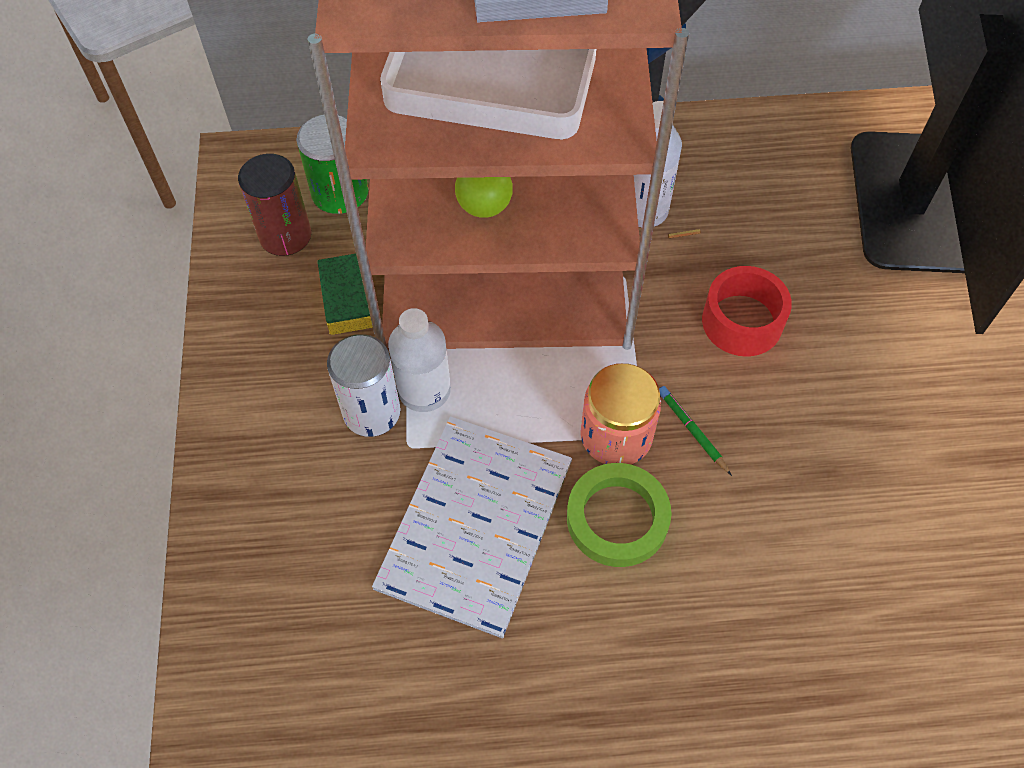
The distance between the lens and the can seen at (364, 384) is 108.8 cm.
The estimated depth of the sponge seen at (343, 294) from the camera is 124.9 cm.
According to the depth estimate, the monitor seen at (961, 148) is 122.1 cm from the camera.
